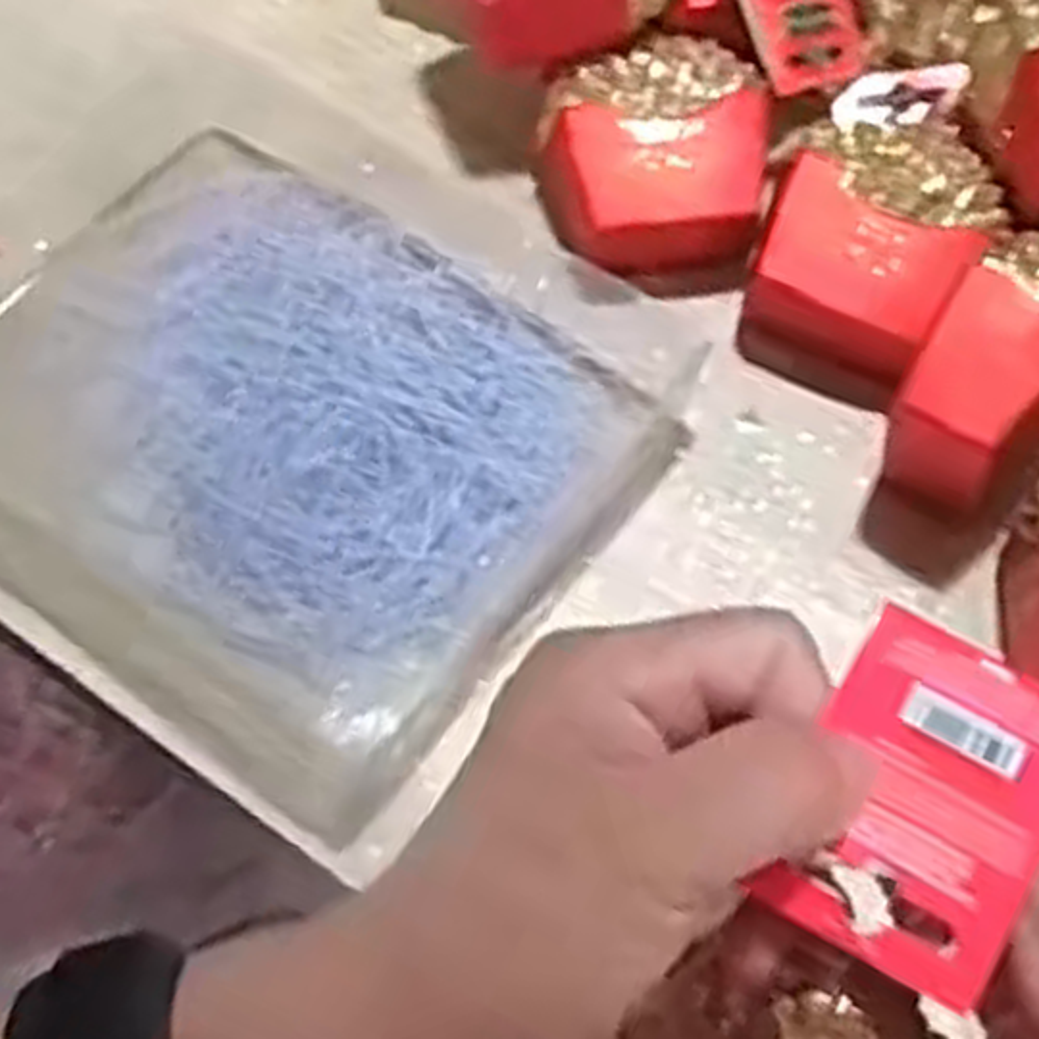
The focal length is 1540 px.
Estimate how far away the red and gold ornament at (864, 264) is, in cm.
48.3
